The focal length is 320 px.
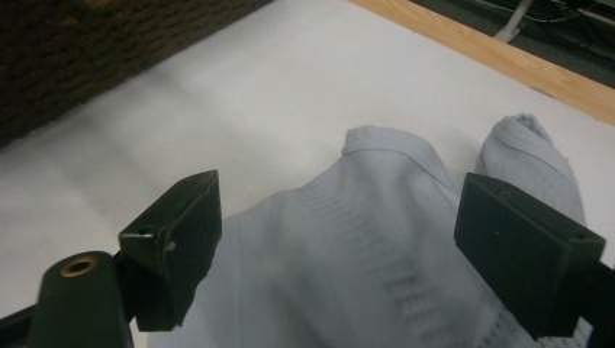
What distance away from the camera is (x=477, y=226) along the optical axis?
0.088 meters

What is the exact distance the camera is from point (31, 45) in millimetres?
222

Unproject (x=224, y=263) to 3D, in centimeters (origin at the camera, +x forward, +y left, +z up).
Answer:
(20.5, 5.4, -5.8)

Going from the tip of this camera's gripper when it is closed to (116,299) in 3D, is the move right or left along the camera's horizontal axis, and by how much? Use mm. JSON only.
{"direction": "left", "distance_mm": 41}

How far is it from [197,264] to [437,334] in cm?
16.1

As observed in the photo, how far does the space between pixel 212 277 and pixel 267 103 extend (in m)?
0.159

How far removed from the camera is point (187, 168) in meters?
0.245

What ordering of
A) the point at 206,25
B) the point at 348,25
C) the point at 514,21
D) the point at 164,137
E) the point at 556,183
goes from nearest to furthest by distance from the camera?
the point at 556,183 < the point at 164,137 < the point at 206,25 < the point at 348,25 < the point at 514,21

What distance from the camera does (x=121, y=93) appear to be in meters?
0.285

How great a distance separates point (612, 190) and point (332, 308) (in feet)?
0.816

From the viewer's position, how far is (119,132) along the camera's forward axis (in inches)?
10.29

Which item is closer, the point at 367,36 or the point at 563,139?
the point at 563,139

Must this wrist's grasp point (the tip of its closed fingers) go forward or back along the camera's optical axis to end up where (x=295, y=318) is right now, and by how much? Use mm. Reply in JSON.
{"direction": "forward", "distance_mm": 77}

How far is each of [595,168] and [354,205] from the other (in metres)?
0.216

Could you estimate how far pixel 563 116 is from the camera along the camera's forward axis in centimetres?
29.9

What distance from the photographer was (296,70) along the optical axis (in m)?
0.315

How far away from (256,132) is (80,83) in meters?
0.151

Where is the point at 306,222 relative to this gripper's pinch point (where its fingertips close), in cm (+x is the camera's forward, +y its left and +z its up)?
(10.5, 0.9, -2.7)

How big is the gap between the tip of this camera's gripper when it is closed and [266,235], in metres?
0.114

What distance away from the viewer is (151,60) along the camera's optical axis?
0.300 m

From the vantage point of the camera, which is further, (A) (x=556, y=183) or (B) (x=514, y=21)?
(B) (x=514, y=21)

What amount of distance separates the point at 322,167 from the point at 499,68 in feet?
0.884

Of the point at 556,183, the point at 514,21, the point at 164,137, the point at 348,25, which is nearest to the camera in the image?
the point at 556,183

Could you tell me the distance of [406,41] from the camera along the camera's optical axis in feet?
1.157

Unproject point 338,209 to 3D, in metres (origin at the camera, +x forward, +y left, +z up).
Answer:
(0.224, -0.022, -0.025)

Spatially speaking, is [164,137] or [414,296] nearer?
[414,296]

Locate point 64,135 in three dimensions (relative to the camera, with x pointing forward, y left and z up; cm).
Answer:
(25.6, 19.9, 3.1)
